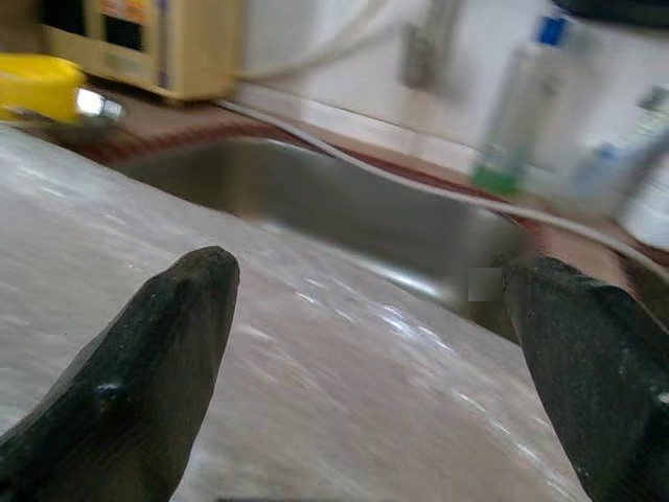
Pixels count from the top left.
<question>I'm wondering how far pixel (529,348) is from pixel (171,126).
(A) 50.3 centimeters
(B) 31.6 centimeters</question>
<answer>A</answer>
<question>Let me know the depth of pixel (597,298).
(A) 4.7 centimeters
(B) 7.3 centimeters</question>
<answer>B</answer>
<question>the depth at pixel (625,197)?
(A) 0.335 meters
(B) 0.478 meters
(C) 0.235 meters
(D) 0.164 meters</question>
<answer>B</answer>
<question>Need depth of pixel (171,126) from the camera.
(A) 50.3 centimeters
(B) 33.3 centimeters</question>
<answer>A</answer>
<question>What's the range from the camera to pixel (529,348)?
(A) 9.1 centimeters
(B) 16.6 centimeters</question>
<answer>A</answer>
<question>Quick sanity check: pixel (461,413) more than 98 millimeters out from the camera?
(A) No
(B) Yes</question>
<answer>B</answer>
